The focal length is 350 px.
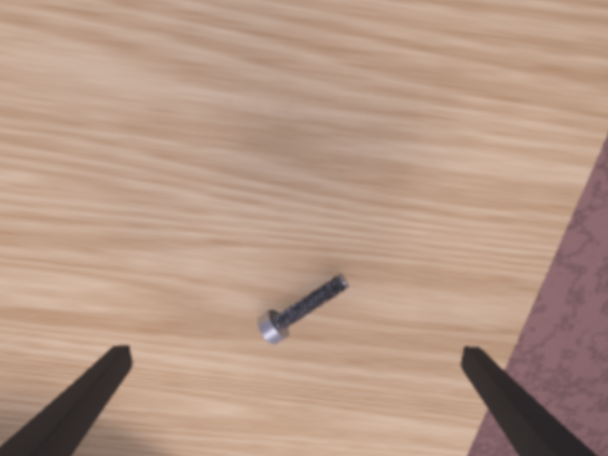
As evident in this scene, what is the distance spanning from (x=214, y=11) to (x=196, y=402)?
18.0 centimetres

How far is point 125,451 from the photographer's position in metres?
0.193

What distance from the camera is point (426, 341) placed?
0.167m

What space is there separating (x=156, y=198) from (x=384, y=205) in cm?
9.6

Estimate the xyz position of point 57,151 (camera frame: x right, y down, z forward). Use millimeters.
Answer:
(-98, -29, 143)

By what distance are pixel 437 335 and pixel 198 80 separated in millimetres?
153

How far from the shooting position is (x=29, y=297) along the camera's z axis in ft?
0.534

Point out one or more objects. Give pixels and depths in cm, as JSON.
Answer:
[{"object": "bolt", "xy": [279, 324], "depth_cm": 15.3}]

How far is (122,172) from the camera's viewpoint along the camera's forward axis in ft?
0.476

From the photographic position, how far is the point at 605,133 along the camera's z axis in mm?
138

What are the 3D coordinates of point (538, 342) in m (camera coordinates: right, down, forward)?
(0.859, 0.428, 1.226)

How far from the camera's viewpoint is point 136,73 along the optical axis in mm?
135

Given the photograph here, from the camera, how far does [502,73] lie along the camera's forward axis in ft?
0.435

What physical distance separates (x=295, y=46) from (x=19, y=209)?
13.3 cm

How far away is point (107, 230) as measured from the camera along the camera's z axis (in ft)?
0.500
